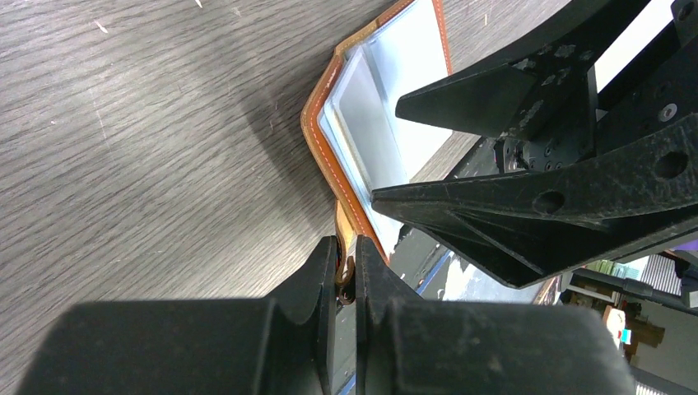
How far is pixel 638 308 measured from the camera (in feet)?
11.420

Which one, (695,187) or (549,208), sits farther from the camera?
(549,208)

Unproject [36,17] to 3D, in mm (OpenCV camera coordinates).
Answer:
(-88, -51, 99)

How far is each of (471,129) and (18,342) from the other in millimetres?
211

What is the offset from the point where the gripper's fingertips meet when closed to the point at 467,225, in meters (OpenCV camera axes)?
(0.054, -0.007, 0.002)

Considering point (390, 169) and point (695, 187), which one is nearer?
point (695, 187)

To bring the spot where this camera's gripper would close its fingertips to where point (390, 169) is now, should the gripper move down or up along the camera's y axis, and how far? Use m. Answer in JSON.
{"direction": "up", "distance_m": 0.034}

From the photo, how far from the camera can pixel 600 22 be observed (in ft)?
0.444

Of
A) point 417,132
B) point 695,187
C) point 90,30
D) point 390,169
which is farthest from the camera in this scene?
point 417,132

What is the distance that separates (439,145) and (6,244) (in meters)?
0.242

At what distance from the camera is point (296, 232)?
7.36 inches

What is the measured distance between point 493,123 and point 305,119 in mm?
110

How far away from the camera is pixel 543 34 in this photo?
5.97 inches

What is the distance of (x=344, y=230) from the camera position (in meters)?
0.153

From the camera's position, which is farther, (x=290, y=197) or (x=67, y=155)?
(x=290, y=197)

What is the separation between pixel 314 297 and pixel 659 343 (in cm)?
445.6

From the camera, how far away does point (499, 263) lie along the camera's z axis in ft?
0.539

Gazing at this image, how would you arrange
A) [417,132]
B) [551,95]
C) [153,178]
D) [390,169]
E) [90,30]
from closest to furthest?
[90,30] → [153,178] → [551,95] → [390,169] → [417,132]

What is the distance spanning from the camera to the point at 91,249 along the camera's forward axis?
120mm

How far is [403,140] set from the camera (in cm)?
22.5

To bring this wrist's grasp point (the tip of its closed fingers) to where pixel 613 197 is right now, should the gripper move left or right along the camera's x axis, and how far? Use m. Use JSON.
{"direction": "right", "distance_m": 0.079}

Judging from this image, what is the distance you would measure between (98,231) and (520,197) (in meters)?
0.146

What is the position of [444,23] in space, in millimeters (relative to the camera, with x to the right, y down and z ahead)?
(62, -114, 231)

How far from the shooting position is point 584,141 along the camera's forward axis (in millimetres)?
148

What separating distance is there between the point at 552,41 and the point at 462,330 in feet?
0.507

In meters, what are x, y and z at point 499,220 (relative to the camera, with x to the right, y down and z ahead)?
(0.062, 0.009, 0.147)

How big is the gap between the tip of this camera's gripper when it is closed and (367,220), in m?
0.023
